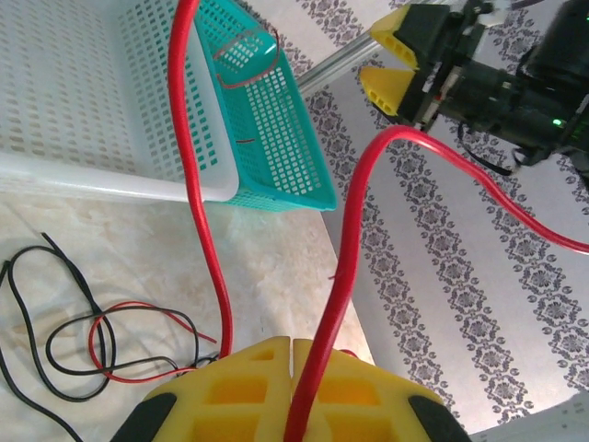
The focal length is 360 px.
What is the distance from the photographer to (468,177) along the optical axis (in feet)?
2.359

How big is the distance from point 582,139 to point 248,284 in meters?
0.396

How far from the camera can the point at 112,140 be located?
393 mm

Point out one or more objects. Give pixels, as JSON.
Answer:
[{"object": "red cable", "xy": [345, 250]}]

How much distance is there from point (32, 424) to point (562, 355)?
775 millimetres

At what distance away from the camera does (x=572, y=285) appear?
0.630 metres

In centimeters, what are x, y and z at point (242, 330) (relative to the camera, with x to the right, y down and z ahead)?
(-5.8, 13.4, 45.8)

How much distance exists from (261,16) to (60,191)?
0.533m

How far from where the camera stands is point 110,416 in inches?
11.48

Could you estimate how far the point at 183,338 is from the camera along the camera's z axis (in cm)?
38.0

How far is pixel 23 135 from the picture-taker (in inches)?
12.32

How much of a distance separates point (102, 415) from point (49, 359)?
0.065 meters

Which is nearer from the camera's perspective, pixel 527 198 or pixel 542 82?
pixel 542 82

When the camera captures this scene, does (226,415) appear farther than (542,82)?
No

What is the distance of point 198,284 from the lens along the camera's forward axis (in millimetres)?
425

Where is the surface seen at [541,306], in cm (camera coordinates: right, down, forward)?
(46.2, 15.0, 65.2)

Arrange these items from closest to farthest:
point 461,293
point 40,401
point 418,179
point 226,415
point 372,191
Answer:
1. point 226,415
2. point 40,401
3. point 461,293
4. point 418,179
5. point 372,191

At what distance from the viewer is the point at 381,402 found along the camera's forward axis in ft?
0.206
